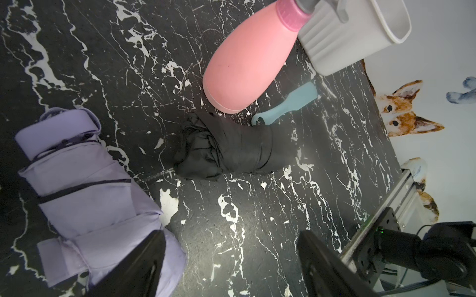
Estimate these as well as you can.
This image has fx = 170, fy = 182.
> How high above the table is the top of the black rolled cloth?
Measured up from the table, the highest point of the black rolled cloth is at 0.061 m.
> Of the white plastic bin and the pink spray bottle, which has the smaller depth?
Comparing the white plastic bin with the pink spray bottle, the nearer to the camera is the pink spray bottle.
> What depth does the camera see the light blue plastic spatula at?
The range from the camera to the light blue plastic spatula is 0.320 m.
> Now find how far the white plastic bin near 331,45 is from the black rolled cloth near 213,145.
The 3D distance between the black rolled cloth near 213,145 and the white plastic bin near 331,45 comes to 0.322 m.
